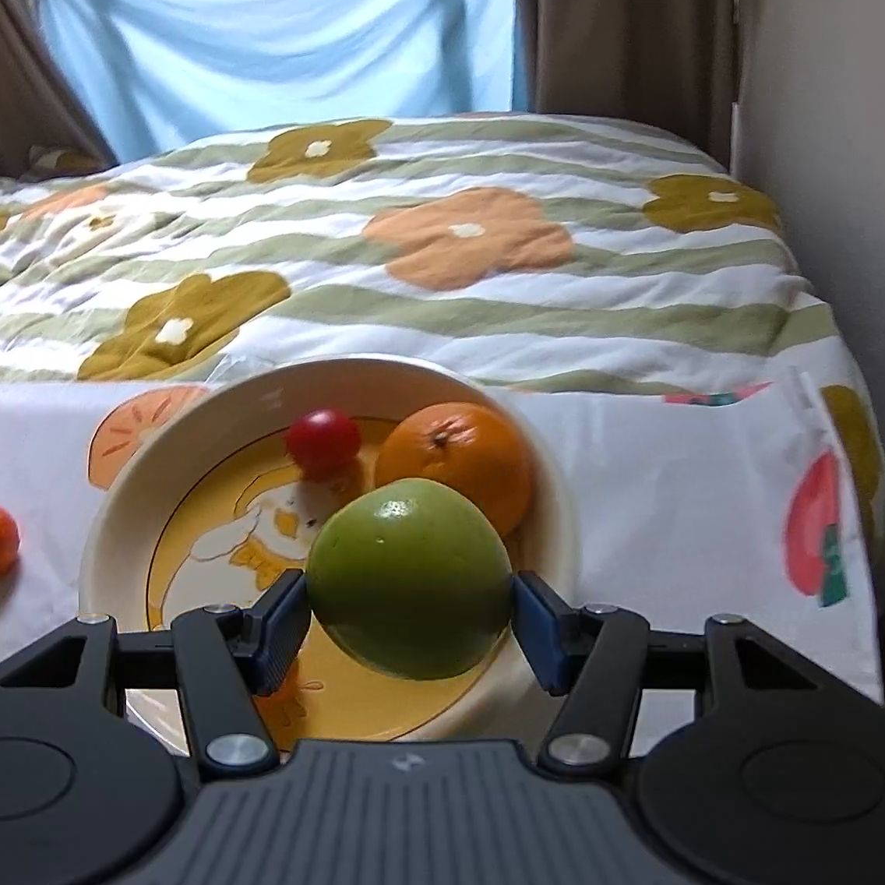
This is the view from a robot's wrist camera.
> With a depth crop keeping only points closer than some threshold, which of the green apple @ <408, 571> or the small red fruit @ <322, 441> could be kept while the other is removed?
The green apple.
> Assuming identical actual sizes, which would cover more pixels: the small red fruit @ <322, 441> or the green apple @ <408, 571>?
The green apple.
